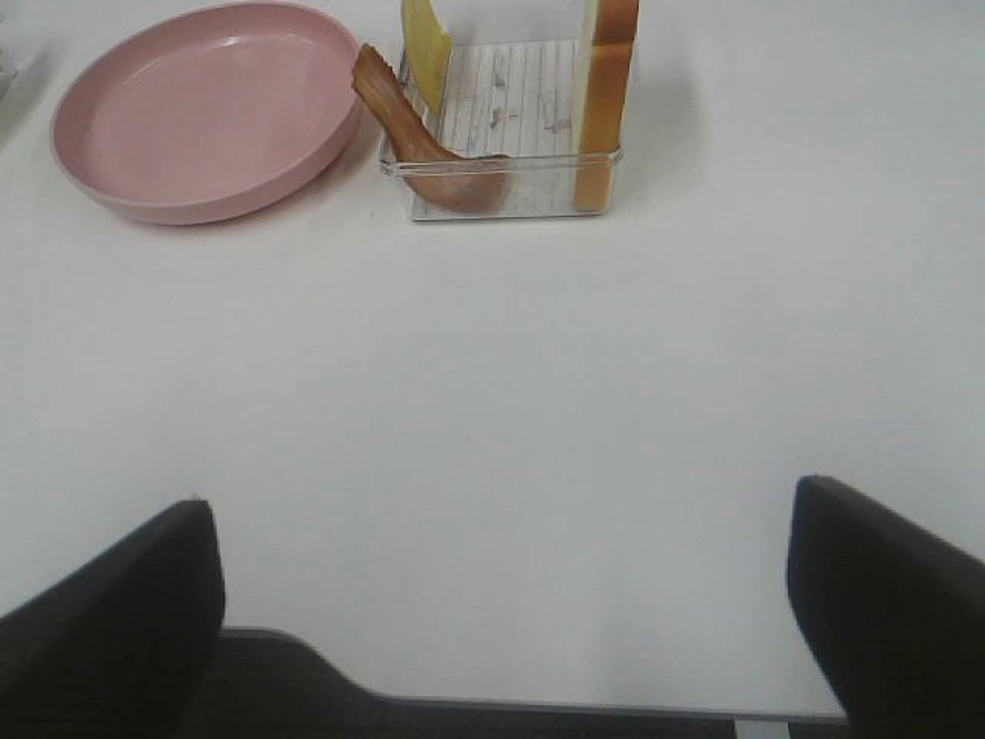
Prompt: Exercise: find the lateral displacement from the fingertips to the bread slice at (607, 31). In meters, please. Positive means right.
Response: +0.058

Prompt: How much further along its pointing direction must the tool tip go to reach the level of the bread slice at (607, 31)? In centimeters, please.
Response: 28.0

